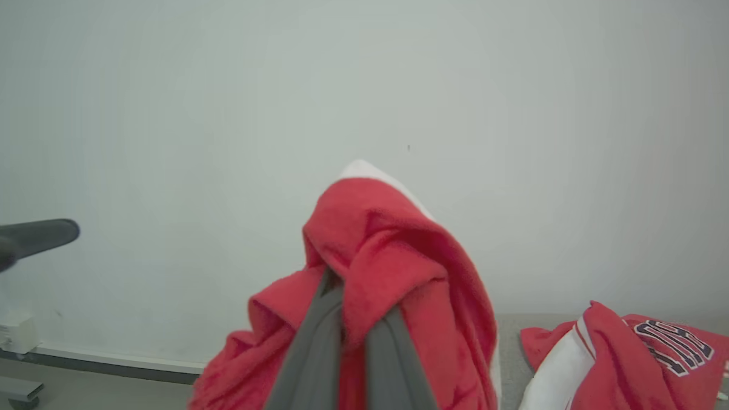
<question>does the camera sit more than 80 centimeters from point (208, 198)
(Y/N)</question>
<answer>N</answer>
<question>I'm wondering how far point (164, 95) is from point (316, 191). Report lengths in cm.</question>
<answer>33.6</answer>
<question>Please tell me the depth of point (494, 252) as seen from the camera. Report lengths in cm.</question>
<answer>57.9</answer>
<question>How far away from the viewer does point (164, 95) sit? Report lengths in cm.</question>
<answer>55.8</answer>
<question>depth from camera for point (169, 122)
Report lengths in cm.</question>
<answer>56.8</answer>
